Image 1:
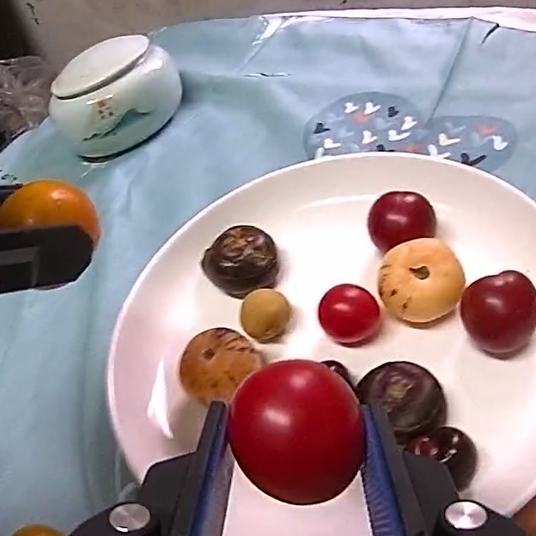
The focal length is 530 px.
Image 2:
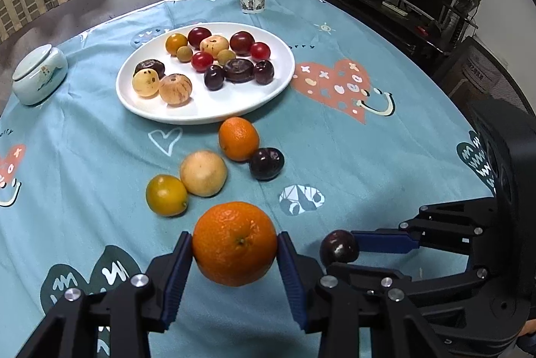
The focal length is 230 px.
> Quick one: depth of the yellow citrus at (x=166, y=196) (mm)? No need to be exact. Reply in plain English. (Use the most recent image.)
The picture puts the yellow citrus at (x=166, y=196) at a depth of 199 millimetres.
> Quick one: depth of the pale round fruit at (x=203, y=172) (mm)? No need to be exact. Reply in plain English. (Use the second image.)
Relative to the camera, the pale round fruit at (x=203, y=172) sits at a depth of 211 millimetres.
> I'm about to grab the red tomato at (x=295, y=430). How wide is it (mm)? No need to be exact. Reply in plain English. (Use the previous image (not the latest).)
For the red tomato at (x=295, y=430), the width is 28 millimetres.
